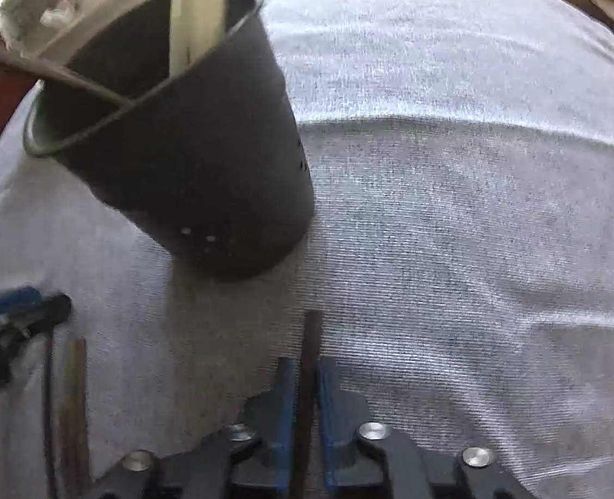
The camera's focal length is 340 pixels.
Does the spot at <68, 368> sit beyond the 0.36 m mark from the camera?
No.
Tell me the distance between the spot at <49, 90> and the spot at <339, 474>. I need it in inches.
The distance is about 5.5 in.
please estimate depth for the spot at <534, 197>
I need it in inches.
Around 5.5 in.
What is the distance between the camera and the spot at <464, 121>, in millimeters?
Roughly 163 mm.
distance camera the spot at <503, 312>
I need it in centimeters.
Maybe 12.1 cm.
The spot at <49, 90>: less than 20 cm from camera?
Yes.
